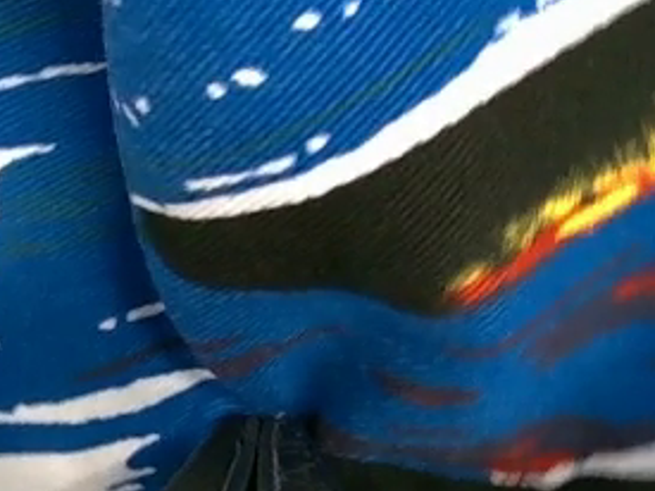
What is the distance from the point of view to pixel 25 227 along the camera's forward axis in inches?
5.18

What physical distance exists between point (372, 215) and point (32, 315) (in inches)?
2.02

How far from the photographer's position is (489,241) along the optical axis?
128 mm

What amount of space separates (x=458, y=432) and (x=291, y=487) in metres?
0.04

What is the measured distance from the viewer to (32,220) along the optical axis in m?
0.13

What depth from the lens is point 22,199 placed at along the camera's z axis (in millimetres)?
131

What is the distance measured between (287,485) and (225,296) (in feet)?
0.10

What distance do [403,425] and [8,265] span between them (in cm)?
6.2

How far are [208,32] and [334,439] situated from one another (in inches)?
2.50

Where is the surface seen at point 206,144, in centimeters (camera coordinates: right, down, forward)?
(-1.5, -1.2, 11.6)

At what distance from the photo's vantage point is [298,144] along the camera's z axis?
11.6 cm

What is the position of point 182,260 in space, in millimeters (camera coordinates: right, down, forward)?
(-19, 2, 124)

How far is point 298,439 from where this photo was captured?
0.13 m

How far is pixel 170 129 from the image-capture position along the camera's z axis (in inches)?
4.55

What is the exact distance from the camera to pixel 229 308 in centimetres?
12.8

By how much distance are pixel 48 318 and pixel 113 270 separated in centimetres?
1.2

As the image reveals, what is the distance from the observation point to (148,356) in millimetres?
143

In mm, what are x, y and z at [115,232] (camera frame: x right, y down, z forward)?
(-31, -2, 137)
